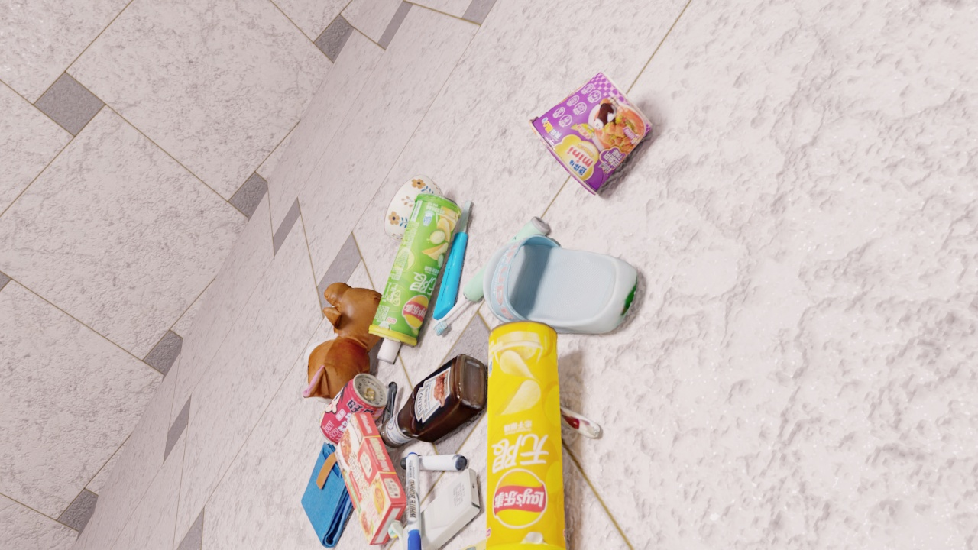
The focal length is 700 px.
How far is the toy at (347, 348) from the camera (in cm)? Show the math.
Edge pixels: (357, 287), (331, 399)
Physical span across the line of sight ≈ 17.6 cm
Apparent span = √((357 - 331)² + (399 - 287)²) = 115 px
Distance = focal length × physical span / apparent span = 700 × 17.6 / 115 = 107.1 cm
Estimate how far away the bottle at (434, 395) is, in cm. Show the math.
Edge pixels: (384, 443), (486, 367)
Physical span across the line of sight ≈ 15.6 cm
Apparent span = √((486 - 384)² + (443 - 367)²) = 127 px
Distance = focal length × physical span / apparent span = 700 × 15.6 / 127 = 86.0 cm
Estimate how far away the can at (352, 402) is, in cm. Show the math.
Edge pixels: (325, 438), (381, 381)
Physical span across the line of sight ≈ 11.4 cm
Apparent span = √((381 - 325)² + (438 - 381)²) = 80 px
Distance = focal length × physical span / apparent span = 700 × 11.4 / 80 = 99.8 cm
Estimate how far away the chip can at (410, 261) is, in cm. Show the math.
Edge pixels: (440, 196), (391, 339)
Physical span across the line of sight ≈ 22.0 cm
Apparent span = √((440 - 391)² + (339 - 196)²) = 151 px
Distance = focal length × physical span / apparent span = 700 × 22.0 / 151 = 102.0 cm
